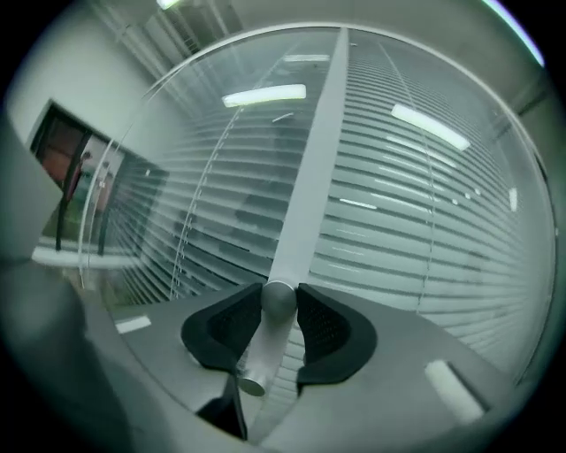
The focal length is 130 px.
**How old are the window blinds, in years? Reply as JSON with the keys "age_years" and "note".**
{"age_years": null, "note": "The age of the blinds can't be told from the photo."}

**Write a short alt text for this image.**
A fisheye view from a gripper with two black fingers facing windows covered by horizontal blinds.

**From this vantage point, how far off is the spot at pixel (368, 165)? A rough figure will do.**
14 centimeters

**Find the distance between the spot at pixel (229, 134) and the camera. A rough figure will do.**
19 centimeters

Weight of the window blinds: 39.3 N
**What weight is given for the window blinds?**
39.3 N

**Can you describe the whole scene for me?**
Two black gripper fingers are in the lower middle of a wide fisheye view, with a pale rod-like object between them. Behind them are windows with horizontal blinds, separated by a pale vertical bar, and bright lights reflect in the glass. On the left there is a pale wall with a dark-framed opening.

**Can you tell me whether the spot at pixel (348, 166) or the spot at pixel (229, 119) is closer to the camera?**
the spot at pixel (348, 166)

**Where along the depth axis is the point at (275, 306), counting from the camera? A rough figure will do.**
10 centimeters

